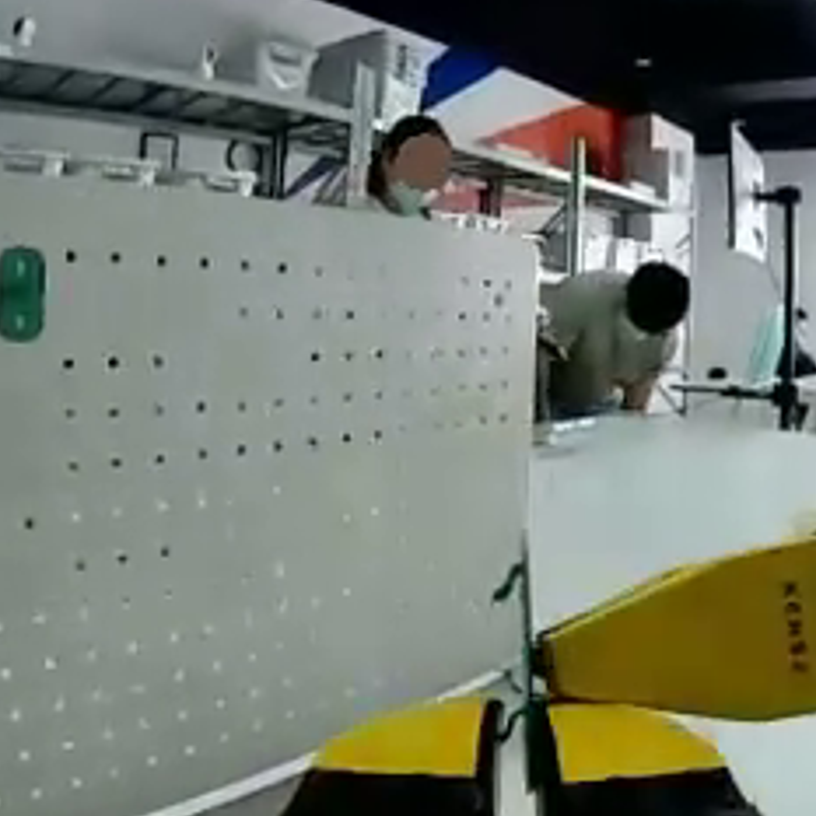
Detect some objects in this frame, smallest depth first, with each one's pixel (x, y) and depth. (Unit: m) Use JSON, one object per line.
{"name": "computer monitor", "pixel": [747, 215], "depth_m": 2.134}
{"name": "metal shelving rack", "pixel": [492, 169], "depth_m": 3.841}

